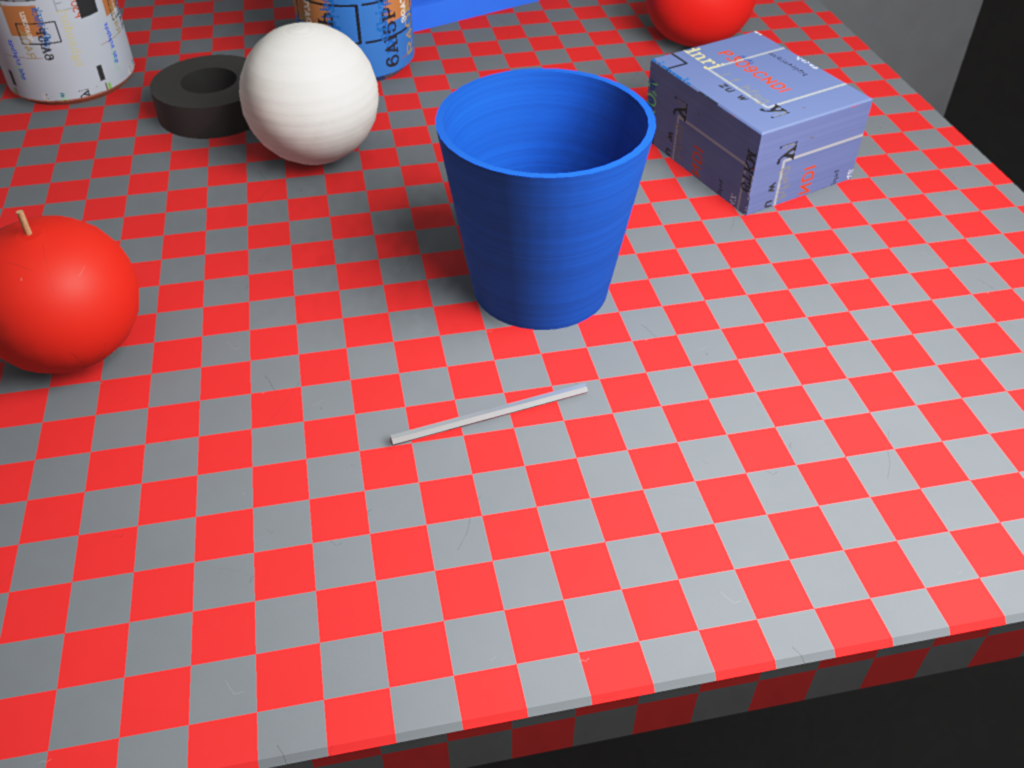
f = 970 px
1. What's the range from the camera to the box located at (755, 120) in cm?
47
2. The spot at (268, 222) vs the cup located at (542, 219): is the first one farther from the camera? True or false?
true
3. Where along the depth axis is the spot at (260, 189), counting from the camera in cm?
51
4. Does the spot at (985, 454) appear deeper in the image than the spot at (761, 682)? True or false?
true
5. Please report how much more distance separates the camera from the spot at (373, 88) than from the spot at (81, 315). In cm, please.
13
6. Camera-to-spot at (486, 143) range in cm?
43
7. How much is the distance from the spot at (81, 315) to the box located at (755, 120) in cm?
32
